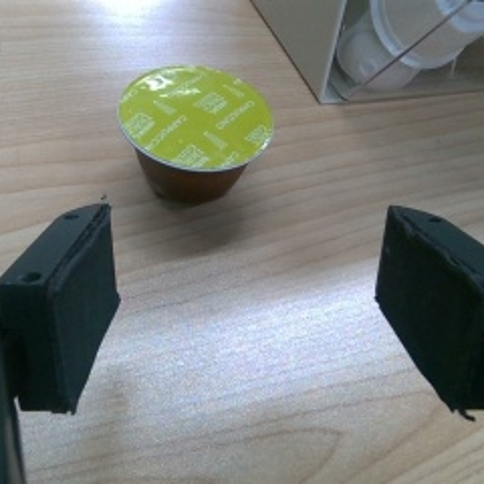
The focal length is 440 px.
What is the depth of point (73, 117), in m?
0.191
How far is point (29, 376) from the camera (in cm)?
7.2
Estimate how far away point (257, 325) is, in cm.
14.6
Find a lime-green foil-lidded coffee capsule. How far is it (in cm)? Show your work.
Location: (194, 115)
Edges: (169, 68), (231, 186)
Span in pixels = sqrt((231 - 169)^2 + (186 - 68)^2) = 133 px
Real span ≈ 4.8 cm
Depth = focal length * real span / span in pixels = 440 * 4.8 / 133 = 15.9 cm
